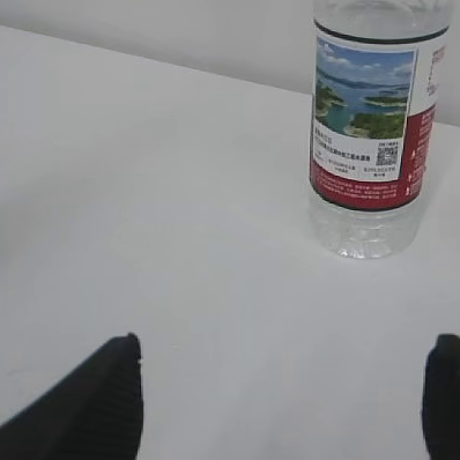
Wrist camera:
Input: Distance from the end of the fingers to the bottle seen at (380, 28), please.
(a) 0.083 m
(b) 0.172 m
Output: b
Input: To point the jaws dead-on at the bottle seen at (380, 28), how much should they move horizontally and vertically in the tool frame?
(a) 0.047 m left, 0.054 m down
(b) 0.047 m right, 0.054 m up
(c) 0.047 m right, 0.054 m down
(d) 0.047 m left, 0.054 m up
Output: b
